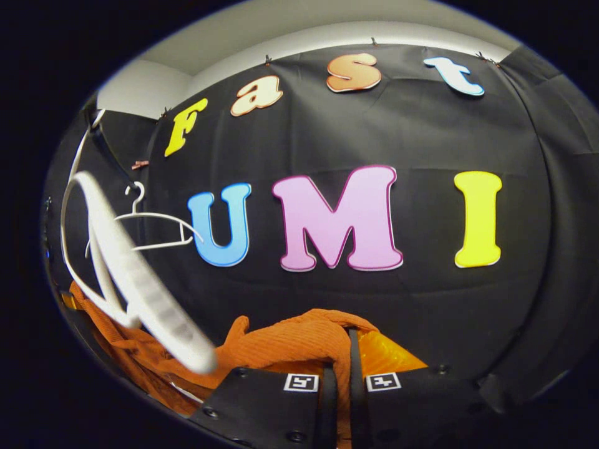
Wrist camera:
Q: Let me know the depth of the surface at (386, 83).
(A) 423 mm (B) 698 mm
A: (A) 423 mm
Q: What distance is the surface at (382, 189) from the camera at?
(A) 304 mm (B) 438 mm (C) 632 mm
A: (B) 438 mm
Q: Tell me the distance from the camera to the surface at (435, 130).
(A) 699 mm (B) 383 mm
A: (B) 383 mm
Q: Find which of the surface at (477, 233) and the surface at (299, 113) lies farther from the camera.
(A) the surface at (477, 233) (B) the surface at (299, 113)
A: (B) the surface at (299, 113)
Q: Depth estimate for the surface at (432, 126), please.
(A) 783 mm (B) 386 mm
A: (B) 386 mm
Q: Work out how far the surface at (474, 294) is from the camera's viewpoint.
(A) 720 mm (B) 336 mm
A: (B) 336 mm
